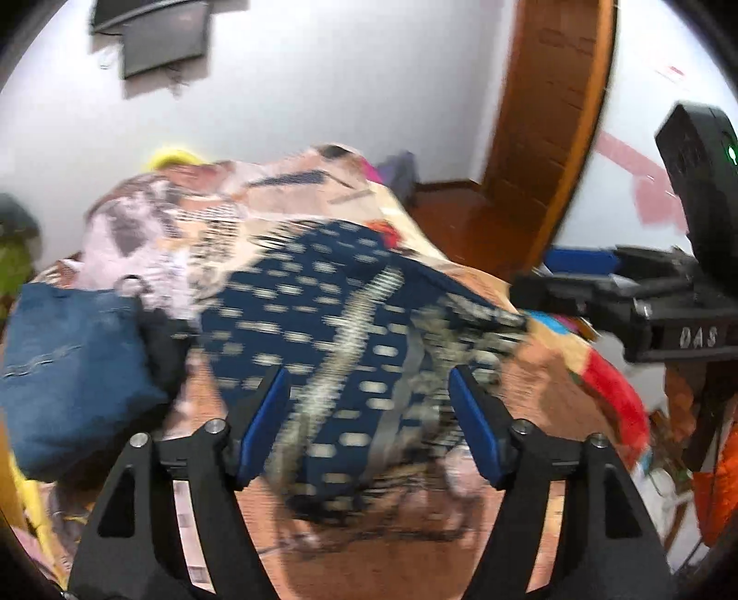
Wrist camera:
Comparing how far point (383, 121) and point (506, 181) are from the camera, the farther is point (506, 181).
The scene depth at point (334, 124) is 1.2 m.
In this image, the depth of point (152, 198) is roughly 0.4 m.
In camera coordinates, point (130, 277) has a depth of 0.3 m.
